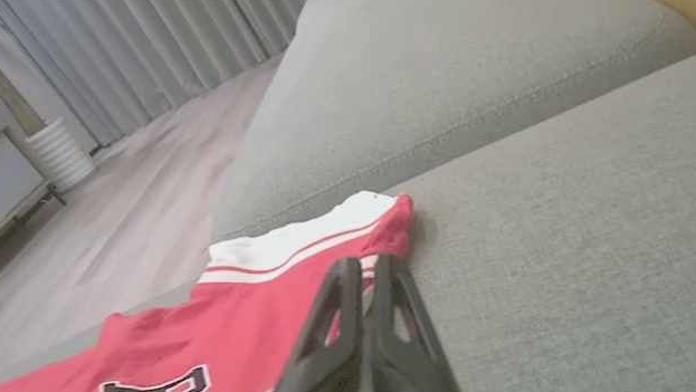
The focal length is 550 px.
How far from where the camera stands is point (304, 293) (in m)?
0.301

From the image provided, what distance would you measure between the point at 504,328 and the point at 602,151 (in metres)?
0.135

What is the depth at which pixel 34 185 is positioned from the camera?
2.842m

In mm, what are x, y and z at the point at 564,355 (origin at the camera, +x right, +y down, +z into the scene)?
(78, 58, 194)

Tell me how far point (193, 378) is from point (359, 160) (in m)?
0.324

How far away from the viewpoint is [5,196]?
263.6 cm

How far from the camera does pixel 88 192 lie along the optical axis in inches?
115.42

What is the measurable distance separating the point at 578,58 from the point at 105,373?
46.8cm

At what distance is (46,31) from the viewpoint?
11.920ft

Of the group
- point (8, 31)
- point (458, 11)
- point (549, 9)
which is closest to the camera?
point (549, 9)

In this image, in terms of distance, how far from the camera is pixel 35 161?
9.680ft

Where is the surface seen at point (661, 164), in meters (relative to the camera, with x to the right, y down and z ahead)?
(0.151, -0.015, 0.261)

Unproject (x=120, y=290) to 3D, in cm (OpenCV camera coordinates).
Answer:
(-64.5, 27.1, 156.5)

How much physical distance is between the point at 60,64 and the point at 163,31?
0.747 m

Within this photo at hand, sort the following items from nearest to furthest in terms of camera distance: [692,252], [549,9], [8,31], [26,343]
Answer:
[692,252] → [549,9] → [26,343] → [8,31]

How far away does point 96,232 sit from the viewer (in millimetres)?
2209

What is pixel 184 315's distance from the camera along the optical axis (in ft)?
1.151

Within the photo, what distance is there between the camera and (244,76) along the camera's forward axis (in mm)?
3534

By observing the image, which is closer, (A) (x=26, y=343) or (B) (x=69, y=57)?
(A) (x=26, y=343)

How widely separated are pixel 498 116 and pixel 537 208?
0.264 m

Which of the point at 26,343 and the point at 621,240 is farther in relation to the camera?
the point at 26,343

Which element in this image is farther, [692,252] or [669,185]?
[669,185]

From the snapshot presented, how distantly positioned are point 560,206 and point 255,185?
0.419 metres
